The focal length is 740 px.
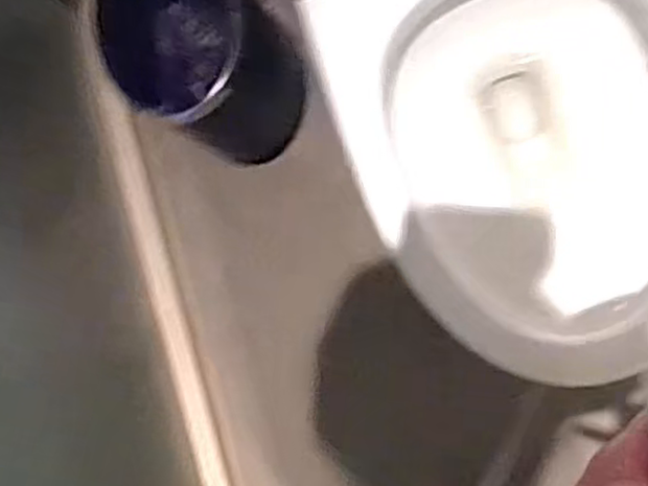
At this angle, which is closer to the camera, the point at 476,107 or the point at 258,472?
the point at 476,107

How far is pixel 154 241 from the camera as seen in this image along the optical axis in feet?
3.808

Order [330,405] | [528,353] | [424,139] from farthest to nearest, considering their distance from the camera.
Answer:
[330,405], [424,139], [528,353]

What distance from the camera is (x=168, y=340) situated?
1142 millimetres

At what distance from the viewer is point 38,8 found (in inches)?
43.59

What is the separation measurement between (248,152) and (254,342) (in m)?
0.303

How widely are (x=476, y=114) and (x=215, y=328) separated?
0.544 metres

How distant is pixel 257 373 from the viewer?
1.186 meters

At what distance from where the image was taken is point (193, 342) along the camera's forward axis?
1.158 metres

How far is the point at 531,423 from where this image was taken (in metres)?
1.001

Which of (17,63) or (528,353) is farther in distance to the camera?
(17,63)

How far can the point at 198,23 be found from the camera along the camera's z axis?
3.549 ft

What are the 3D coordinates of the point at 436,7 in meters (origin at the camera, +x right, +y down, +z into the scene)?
(0.113, -0.235, 0.746)

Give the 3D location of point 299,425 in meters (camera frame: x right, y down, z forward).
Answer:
(-0.039, 0.293, 1.176)

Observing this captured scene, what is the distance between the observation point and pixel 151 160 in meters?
1.175

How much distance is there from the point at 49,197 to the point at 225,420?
0.413 metres

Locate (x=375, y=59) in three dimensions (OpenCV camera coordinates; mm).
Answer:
(52, -180, 734)

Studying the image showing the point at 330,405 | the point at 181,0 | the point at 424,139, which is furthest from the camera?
the point at 330,405

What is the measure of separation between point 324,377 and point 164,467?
27.1 cm

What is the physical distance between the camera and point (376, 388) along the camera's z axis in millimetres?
1187

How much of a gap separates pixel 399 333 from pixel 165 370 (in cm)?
36.8

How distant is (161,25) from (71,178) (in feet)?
0.825

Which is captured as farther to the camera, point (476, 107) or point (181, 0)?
point (181, 0)
